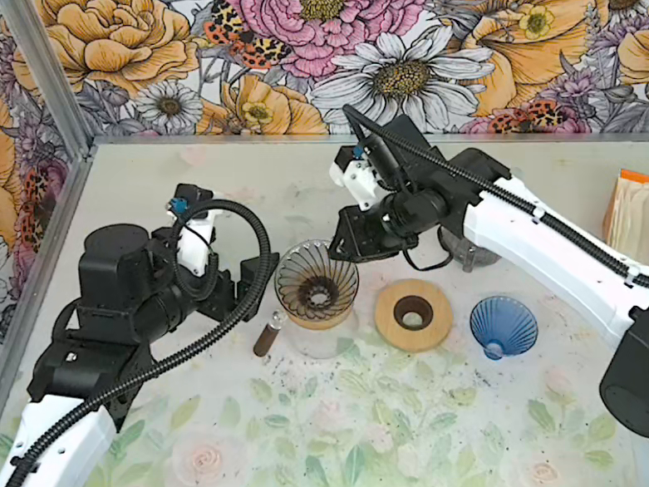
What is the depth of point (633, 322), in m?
0.51
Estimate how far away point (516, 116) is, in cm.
125.2
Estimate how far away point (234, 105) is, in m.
1.23
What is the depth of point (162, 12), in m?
1.07
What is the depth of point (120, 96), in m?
1.20
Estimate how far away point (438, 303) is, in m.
0.98
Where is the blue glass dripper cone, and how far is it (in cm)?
(502, 327), 93.9 cm
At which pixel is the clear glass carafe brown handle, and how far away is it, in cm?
(329, 341), 96.2 cm
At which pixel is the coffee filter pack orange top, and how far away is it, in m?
(626, 214), 1.015 m
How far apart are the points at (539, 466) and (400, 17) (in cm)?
72.6
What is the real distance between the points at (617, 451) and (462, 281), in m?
0.32
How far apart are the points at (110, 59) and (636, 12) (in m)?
0.92
